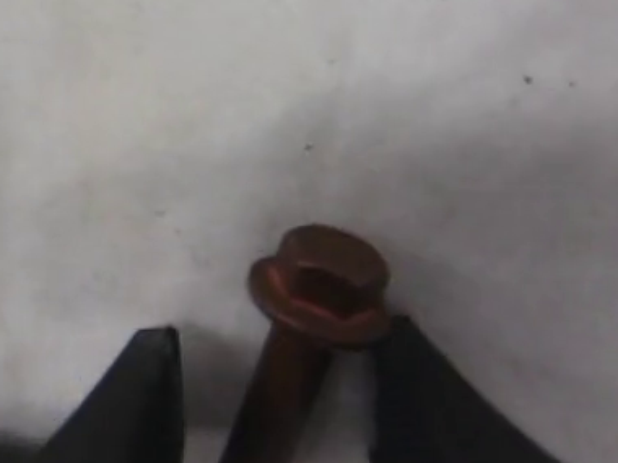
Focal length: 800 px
The real-world distance between the point at x=574, y=233 and the bolt seen at x=321, y=280 is approximately 3.6 cm.
Measured point to point, the point at x=574, y=212 and the point at x=402, y=247 are 2.4 cm apart.
The distance between the lens and the bolt seen at x=321, y=280 is 10.7 cm.
The depth of the point at x=574, y=233 is 11.3 cm.
The point at x=470, y=78 appears at a camera distance of 10.7 cm.
The camera's distance to the point at x=600, y=104 comes out to 10.7 cm.
